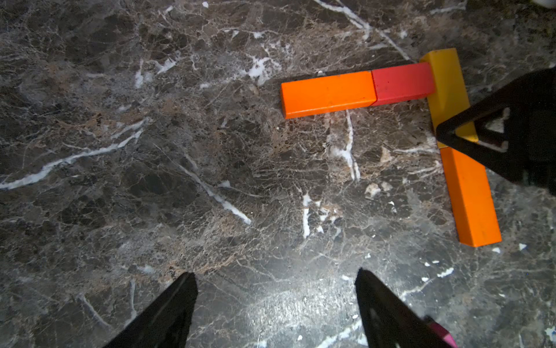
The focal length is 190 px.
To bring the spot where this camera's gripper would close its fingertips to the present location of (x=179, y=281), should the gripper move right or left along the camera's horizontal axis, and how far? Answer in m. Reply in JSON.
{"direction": "left", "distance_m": 0.041}

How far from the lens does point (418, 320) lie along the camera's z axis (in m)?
0.063

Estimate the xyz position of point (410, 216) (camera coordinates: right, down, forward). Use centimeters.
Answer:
(13.7, 4.4, 19.4)

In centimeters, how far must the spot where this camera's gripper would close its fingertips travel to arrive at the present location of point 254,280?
9.8

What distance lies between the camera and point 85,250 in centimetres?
17.5

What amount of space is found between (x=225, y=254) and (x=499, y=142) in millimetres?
267

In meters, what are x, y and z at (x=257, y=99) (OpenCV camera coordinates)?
(-0.016, -0.065, 0.195)

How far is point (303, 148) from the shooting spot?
19.3 centimetres

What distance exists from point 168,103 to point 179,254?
0.133 m

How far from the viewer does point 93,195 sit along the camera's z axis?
179mm

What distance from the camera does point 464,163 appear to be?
0.187 m

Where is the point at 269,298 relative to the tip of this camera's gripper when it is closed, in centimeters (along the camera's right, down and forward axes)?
(-0.4, 6.1, 8.4)

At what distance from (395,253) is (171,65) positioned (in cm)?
28.0

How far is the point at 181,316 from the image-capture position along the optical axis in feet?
0.271

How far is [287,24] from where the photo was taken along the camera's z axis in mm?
203

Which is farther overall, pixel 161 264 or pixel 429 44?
pixel 429 44

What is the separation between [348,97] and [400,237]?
0.449 feet

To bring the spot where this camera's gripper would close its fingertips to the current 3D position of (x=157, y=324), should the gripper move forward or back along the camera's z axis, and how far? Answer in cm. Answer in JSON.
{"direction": "back", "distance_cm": 2.8}

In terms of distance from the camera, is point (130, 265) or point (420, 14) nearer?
point (130, 265)

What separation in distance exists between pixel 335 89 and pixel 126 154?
206mm

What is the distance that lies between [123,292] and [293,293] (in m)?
0.153

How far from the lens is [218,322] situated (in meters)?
0.176

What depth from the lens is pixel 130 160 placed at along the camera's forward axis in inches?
7.22

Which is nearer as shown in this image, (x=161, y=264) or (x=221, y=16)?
(x=161, y=264)

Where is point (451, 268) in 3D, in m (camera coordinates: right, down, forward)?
(0.176, 0.092, 0.192)
